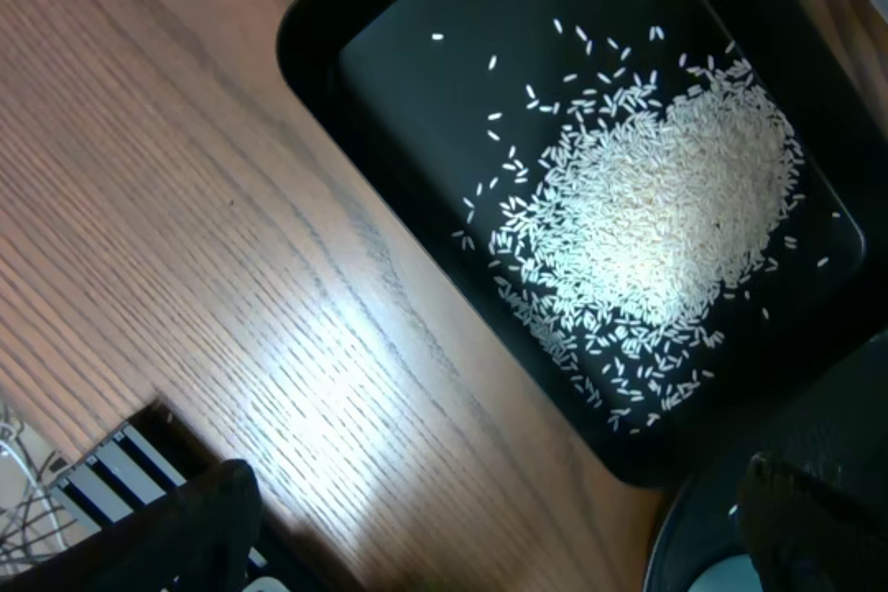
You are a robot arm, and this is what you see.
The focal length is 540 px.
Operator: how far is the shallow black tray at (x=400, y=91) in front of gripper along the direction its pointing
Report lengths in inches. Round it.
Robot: About 8 inches
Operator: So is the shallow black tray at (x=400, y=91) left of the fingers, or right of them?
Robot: Left
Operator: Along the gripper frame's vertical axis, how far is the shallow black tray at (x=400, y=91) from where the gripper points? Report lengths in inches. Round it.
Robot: Up: 2 inches
